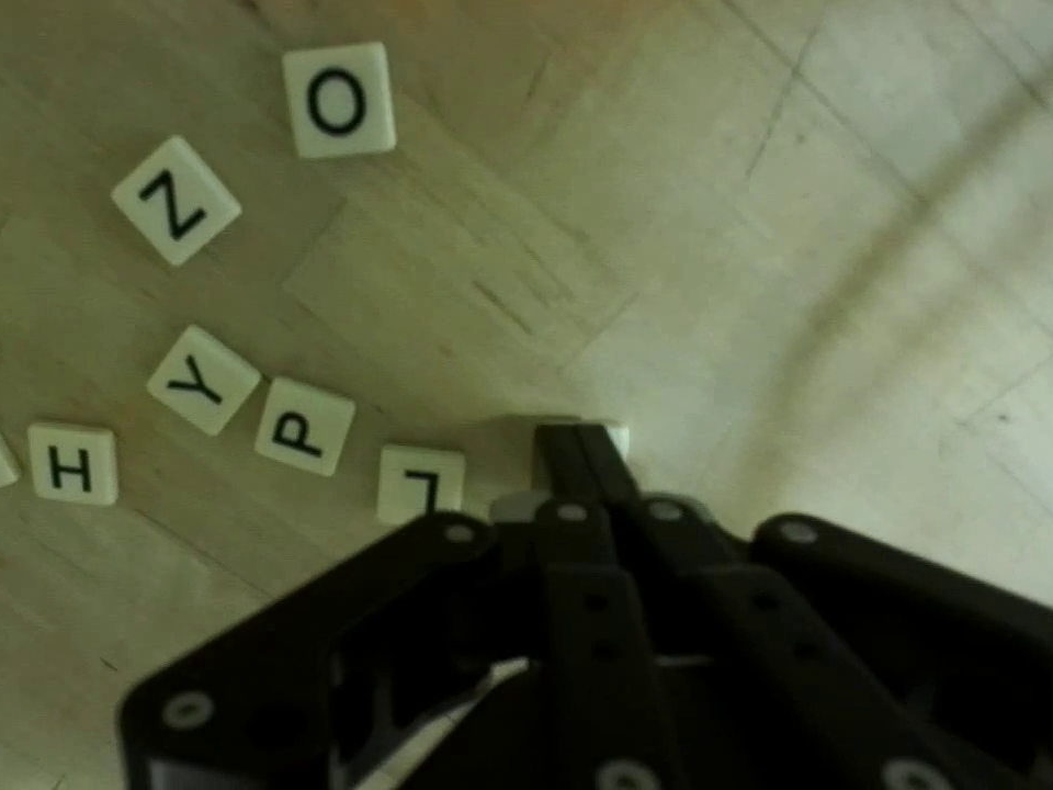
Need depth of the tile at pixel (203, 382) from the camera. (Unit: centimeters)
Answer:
17.2 cm.
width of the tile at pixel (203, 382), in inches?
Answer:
0.7 in.
